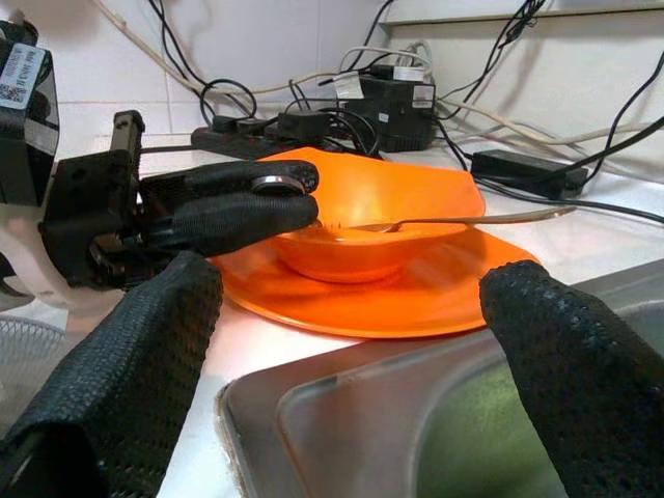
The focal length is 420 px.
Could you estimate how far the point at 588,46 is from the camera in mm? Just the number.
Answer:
487
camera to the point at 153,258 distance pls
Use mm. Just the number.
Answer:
187
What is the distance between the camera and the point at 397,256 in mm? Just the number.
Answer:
244
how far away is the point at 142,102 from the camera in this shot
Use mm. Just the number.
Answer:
681
